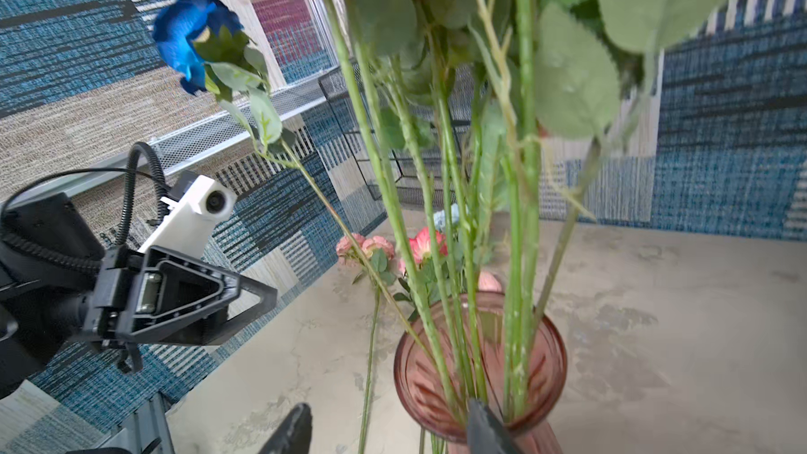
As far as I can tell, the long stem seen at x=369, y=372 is 481 millimetres from the camera.
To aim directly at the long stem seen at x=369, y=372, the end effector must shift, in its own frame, down.
